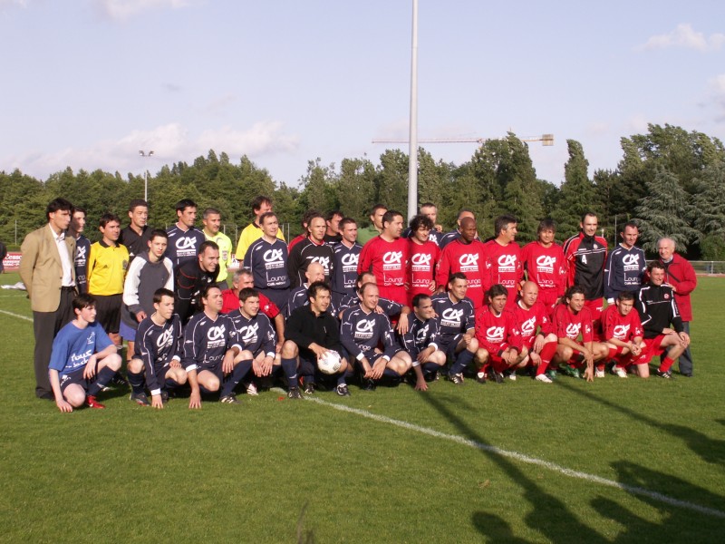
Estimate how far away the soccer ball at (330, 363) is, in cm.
770.3
